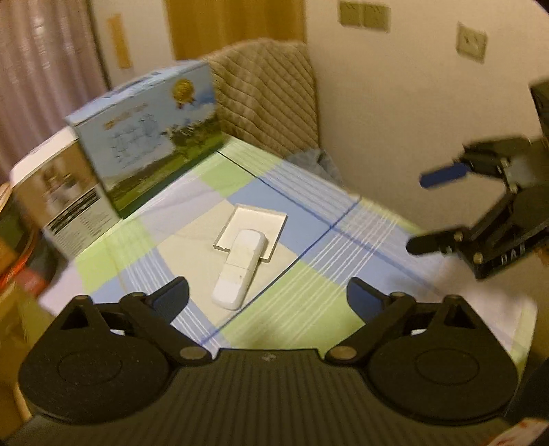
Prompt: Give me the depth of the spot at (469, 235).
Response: about 12.9 centimetres

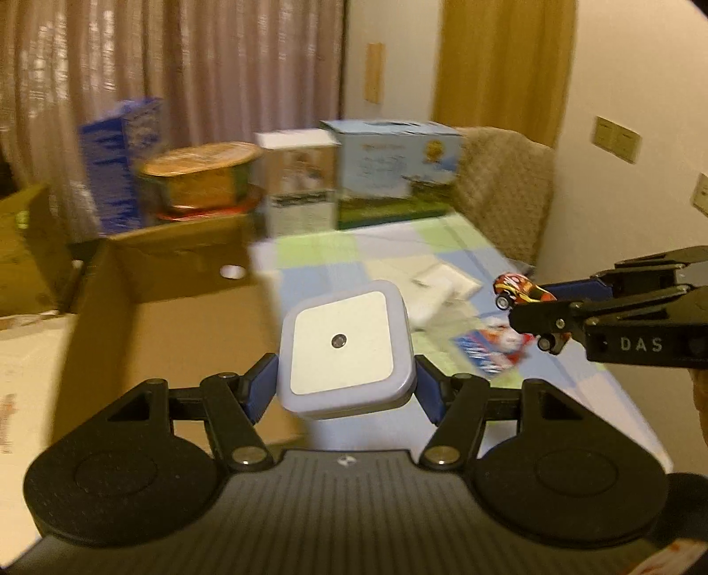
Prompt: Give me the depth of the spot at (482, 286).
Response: about 54.4 centimetres

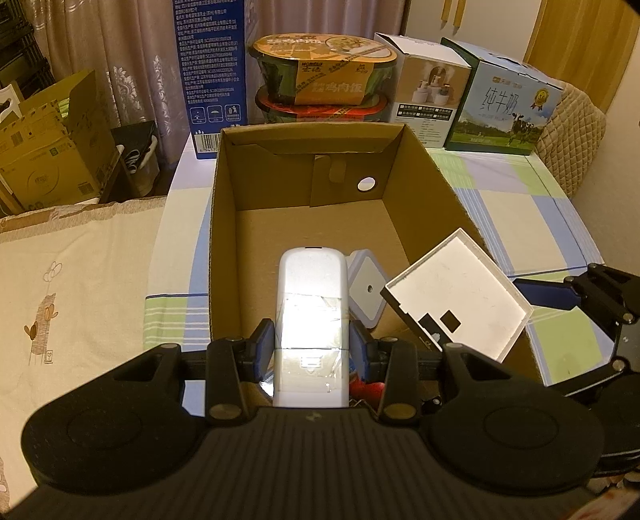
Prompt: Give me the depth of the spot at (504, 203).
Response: about 44.5 centimetres

